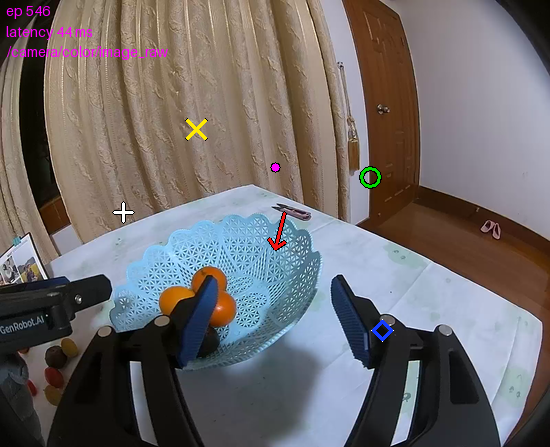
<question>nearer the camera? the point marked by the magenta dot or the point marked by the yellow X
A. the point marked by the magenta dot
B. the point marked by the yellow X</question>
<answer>B</answer>
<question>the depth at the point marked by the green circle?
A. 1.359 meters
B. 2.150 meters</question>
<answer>A</answer>
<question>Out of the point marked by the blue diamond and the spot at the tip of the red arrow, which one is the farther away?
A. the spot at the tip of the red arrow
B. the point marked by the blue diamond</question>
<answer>A</answer>
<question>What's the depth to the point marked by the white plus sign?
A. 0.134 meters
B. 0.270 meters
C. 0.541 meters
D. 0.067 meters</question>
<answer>C</answer>
